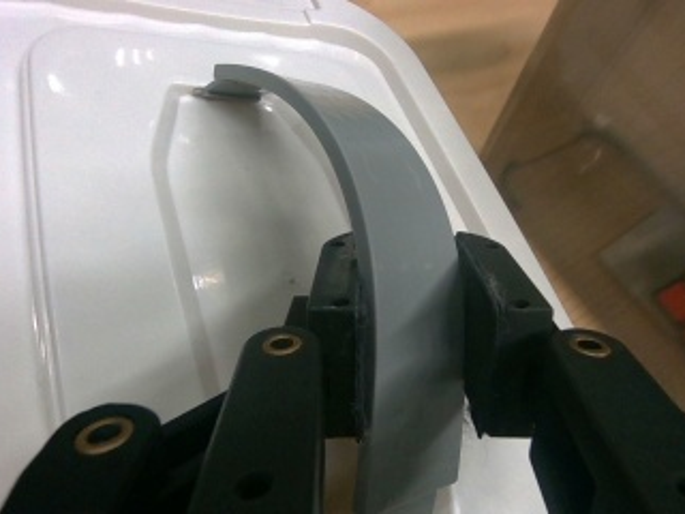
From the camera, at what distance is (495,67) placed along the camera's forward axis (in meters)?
0.287

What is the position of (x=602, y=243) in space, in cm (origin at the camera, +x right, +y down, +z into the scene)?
(13.2, -0.7, 22.9)

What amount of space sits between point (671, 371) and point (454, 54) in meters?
0.211

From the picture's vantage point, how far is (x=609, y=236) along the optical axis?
23.2 cm

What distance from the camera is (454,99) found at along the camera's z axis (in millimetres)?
261

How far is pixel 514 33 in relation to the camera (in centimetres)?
31.3

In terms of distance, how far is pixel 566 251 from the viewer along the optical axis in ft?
0.725

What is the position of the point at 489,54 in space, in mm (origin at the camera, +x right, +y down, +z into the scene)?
(94, -130, 293)

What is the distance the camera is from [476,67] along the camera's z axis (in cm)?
28.2

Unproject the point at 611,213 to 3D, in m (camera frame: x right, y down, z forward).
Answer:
(0.143, -0.023, 0.239)

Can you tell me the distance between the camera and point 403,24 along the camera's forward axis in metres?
0.287

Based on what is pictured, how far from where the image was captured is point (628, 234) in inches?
9.21

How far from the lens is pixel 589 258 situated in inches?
8.76
